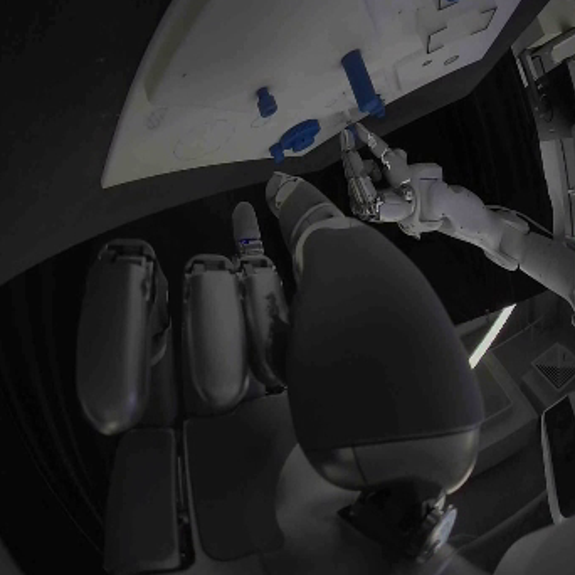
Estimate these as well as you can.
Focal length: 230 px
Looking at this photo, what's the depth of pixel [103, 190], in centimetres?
16.7

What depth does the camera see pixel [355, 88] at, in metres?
0.134

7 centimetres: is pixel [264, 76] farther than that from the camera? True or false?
true

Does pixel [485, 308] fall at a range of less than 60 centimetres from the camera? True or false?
false

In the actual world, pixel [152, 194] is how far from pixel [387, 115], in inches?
18.5

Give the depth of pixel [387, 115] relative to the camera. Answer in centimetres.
40.5

